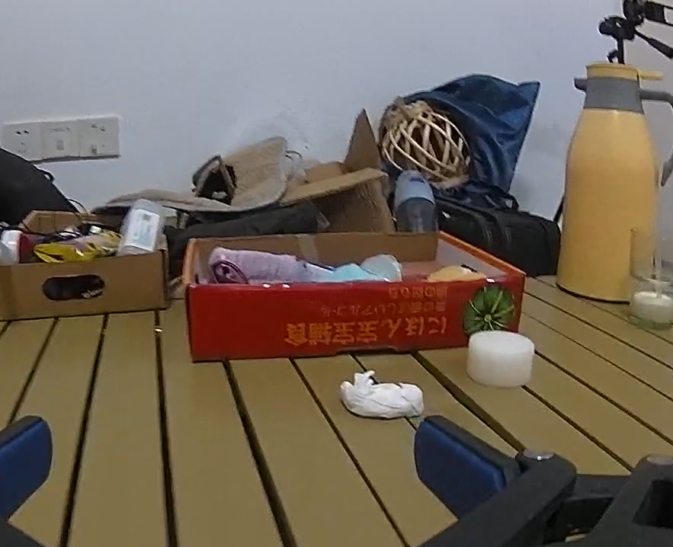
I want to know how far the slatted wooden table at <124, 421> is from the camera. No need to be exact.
38 centimeters.
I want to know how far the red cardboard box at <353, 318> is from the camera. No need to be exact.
51 centimeters.
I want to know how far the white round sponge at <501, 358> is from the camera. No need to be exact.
45 centimeters.
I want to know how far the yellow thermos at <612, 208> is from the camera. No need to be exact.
67 centimeters.
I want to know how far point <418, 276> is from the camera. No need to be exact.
67 centimeters.
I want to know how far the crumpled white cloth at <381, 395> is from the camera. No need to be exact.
41 centimeters.
